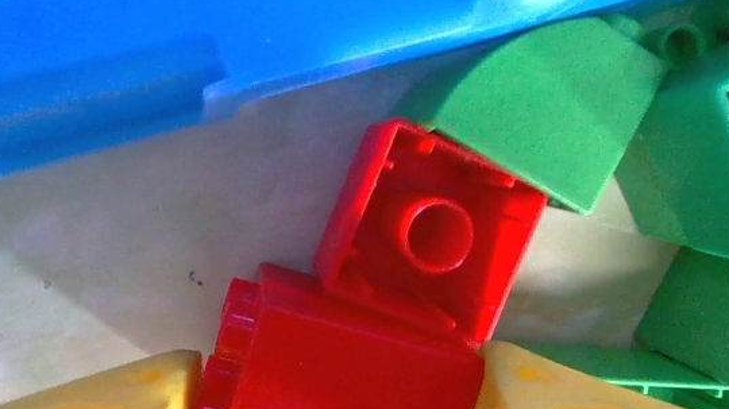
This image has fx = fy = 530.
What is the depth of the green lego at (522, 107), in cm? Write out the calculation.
Real span ≈ 2.5 cm
Endpoints: (494, 160), (569, 21)
Apparent span = √((569 − 494)² + (160 − 21)²) = 158 px
Depth = focal length × real span ÷ apparent span = 530 × 2.5 ÷ 158 = 8.4 cm
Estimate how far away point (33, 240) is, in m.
0.10
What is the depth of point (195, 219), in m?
0.11
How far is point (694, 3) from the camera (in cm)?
9.8
